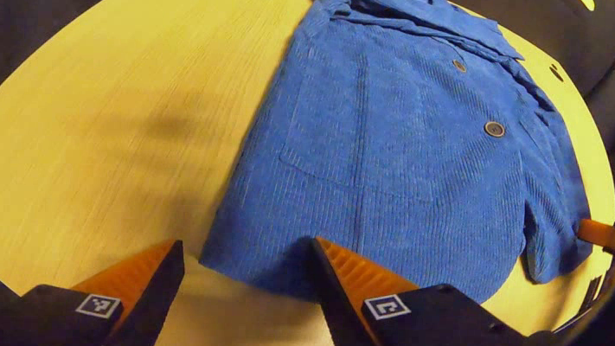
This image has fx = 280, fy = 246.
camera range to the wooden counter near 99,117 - 174 mm
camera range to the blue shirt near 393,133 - 208 mm
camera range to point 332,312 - 105 mm
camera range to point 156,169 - 164 mm
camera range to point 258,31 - 257 mm
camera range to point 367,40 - 268 mm
